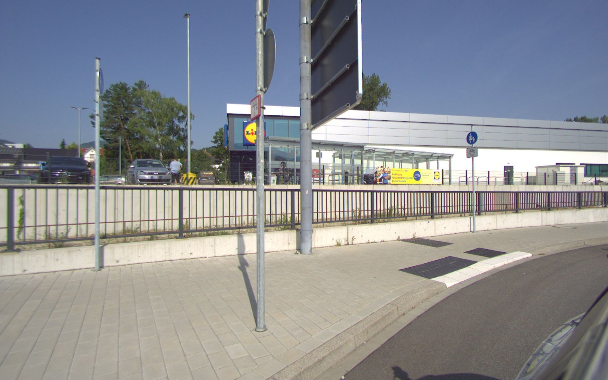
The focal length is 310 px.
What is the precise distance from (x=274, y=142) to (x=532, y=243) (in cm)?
1248

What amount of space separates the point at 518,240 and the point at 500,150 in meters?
28.7

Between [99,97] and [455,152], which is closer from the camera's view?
[99,97]

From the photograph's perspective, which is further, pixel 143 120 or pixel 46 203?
pixel 143 120

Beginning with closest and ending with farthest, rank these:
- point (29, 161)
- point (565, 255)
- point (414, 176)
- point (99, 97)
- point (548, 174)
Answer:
point (99, 97) < point (565, 255) < point (29, 161) < point (414, 176) < point (548, 174)

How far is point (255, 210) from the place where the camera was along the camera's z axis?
16185 millimetres

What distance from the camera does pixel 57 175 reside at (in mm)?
13075

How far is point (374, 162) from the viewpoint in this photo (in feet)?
97.5

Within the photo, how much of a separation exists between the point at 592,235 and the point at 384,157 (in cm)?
2067

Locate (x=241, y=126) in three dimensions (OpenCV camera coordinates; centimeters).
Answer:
(-503, -492, 2704)

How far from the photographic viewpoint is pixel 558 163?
3024 cm

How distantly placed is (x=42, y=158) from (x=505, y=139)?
3743cm

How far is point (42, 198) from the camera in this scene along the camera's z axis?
1197 centimetres

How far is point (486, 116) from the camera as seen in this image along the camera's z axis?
105 ft

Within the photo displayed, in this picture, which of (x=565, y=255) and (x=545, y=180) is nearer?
(x=565, y=255)

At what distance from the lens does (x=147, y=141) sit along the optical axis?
223ft

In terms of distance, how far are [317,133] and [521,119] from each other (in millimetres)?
21966

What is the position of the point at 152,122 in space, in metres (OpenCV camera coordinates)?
(-35.33, -14.78, 75.30)

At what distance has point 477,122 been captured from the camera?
31.7m

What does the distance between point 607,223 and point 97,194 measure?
21266 mm

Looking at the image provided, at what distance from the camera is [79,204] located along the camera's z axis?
12.5 meters

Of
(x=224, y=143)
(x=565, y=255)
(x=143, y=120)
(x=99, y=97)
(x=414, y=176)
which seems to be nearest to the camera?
(x=99, y=97)

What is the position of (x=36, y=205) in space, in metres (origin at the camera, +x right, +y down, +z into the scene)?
(-9.85, 0.68, 11.75)
